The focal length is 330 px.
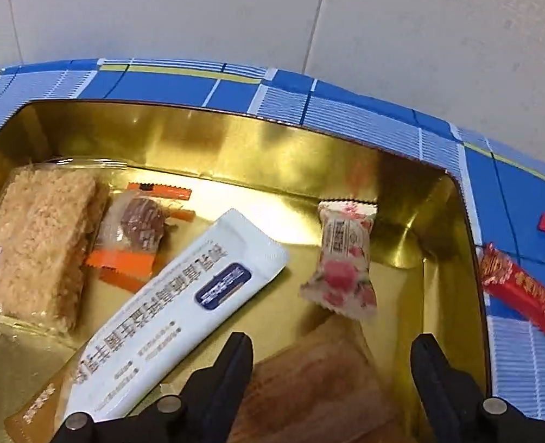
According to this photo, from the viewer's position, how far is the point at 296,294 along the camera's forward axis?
6.55 inches

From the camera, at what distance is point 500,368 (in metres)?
0.144

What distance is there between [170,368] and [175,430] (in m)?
0.067

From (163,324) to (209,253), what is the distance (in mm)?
42

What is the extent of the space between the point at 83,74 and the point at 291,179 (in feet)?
0.814

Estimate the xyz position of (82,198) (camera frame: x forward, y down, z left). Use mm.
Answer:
(163, -14, 106)

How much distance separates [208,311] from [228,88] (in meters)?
0.182

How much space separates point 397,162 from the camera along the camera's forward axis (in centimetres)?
16.2

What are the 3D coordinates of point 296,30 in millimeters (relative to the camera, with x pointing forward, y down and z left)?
(275, -179, -15)

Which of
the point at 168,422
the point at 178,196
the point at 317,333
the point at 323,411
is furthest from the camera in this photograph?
the point at 178,196

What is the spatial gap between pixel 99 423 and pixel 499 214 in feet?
0.889

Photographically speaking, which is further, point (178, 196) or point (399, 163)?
point (178, 196)

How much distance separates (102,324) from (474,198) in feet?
0.855

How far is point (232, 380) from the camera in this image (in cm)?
8.9

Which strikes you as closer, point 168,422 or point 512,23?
point 168,422

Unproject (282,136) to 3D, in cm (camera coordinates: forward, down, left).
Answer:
(17.0, -4.4, -0.4)

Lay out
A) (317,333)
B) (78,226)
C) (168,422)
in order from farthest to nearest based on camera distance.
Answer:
1. (78,226)
2. (317,333)
3. (168,422)

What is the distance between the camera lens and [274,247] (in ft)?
0.548

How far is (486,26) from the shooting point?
217 millimetres

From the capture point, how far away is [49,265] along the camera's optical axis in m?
0.139

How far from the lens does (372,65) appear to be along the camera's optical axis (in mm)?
286

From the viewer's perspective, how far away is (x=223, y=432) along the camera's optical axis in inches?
3.02

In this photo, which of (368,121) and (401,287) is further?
(368,121)
